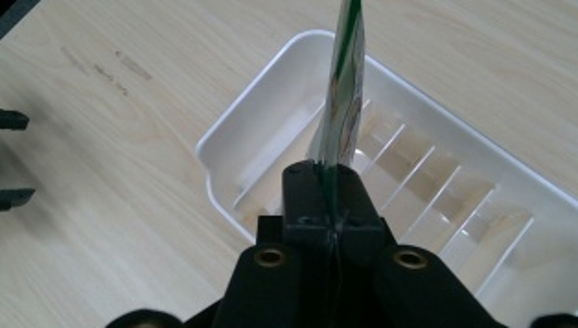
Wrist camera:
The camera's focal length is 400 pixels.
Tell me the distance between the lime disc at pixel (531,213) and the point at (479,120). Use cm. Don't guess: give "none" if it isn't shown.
none

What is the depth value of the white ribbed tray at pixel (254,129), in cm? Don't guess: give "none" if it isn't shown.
31.2 centimeters

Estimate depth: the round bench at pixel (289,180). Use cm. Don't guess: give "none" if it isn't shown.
none

